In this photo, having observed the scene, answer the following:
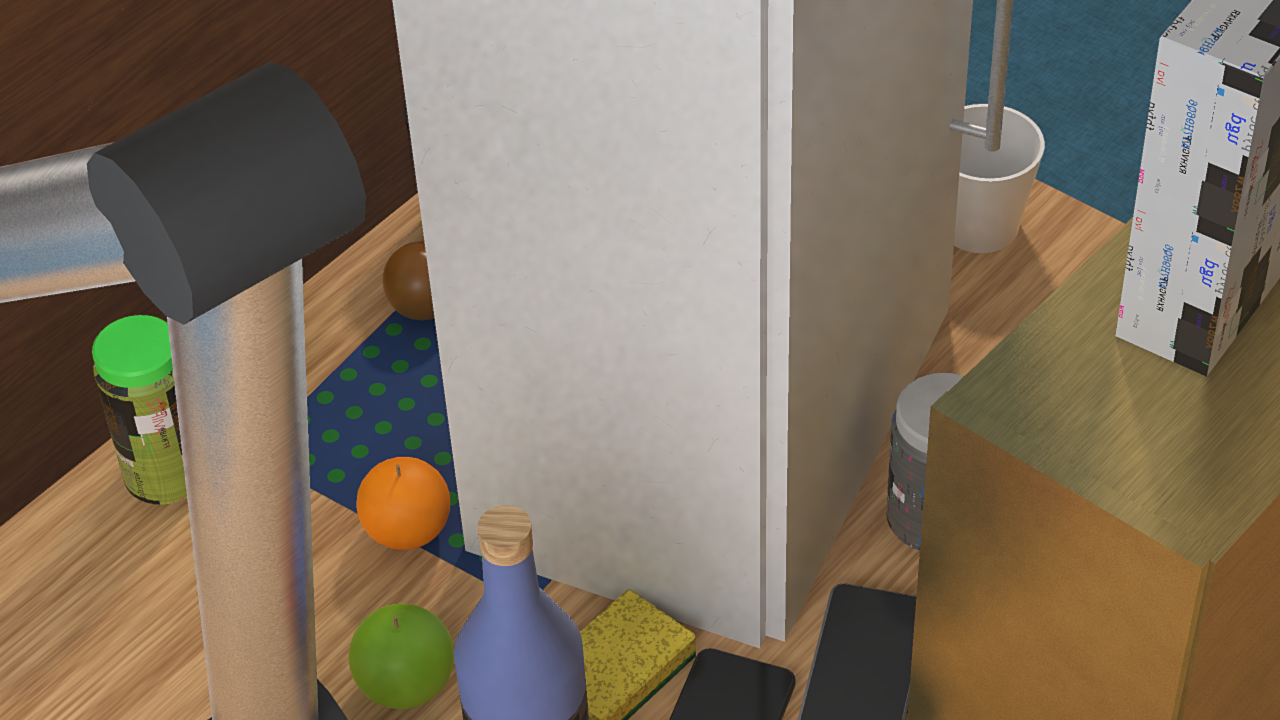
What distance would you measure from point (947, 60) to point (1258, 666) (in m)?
0.45

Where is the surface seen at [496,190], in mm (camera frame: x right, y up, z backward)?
(-85, 100, -1521)

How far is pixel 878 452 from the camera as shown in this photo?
185.5cm

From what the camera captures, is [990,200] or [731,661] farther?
[990,200]

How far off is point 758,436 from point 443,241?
227 mm

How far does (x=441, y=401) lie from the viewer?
1.90 metres

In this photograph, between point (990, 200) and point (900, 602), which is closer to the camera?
point (900, 602)

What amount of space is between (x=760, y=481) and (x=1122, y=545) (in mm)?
282

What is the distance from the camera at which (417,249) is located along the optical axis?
6.321 ft

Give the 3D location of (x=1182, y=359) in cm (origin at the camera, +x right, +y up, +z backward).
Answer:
(30.8, 0.0, -146.1)

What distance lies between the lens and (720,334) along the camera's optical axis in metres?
1.53

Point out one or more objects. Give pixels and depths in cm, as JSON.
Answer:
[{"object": "cup", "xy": [1005, 187], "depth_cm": 192.4}, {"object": "jar", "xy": [141, 406], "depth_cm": 176.0}]

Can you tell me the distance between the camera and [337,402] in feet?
6.25

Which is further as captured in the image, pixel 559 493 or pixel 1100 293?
pixel 559 493

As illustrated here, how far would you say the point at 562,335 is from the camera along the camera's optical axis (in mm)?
1591

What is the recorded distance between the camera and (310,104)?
1072mm

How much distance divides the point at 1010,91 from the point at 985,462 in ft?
6.43

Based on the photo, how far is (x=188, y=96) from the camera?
2.34 metres
